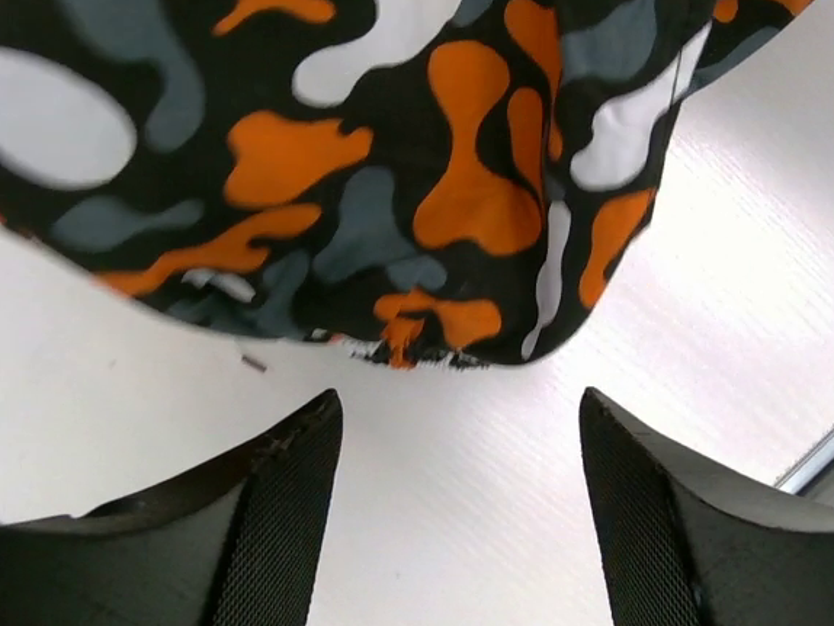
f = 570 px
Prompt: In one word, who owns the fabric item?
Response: Unknown

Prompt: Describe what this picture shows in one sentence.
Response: A piece of black fabric with orange, grey and white camouflage-like blotches lies on a pale surface, with two dark gripper fingers reaching in from the bottom of the view.

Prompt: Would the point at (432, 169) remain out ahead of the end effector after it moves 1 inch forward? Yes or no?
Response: Yes.

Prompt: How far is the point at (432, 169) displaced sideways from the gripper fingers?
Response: Left by 0.4 inches.

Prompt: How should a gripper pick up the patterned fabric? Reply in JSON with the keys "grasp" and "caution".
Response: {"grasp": "pinch a fold or the near edge of the fabric between the fingers and lift slowly", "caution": "the cloth is soft and may slip or drag, so check the grip before moving it"}

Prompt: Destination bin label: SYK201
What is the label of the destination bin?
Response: SYK201

